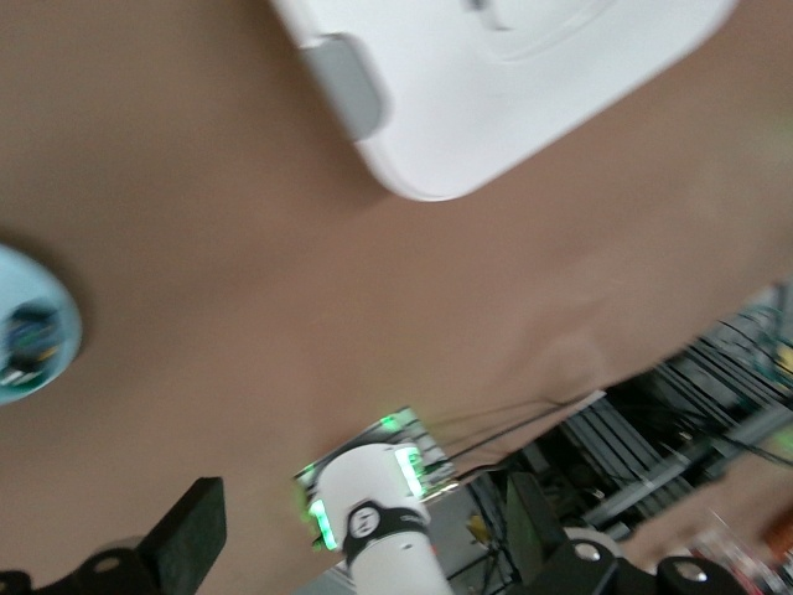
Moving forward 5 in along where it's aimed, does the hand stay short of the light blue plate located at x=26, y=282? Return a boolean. true
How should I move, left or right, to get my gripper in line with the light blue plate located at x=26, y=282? To reach the light blue plate located at x=26, y=282, the hand has to go left.
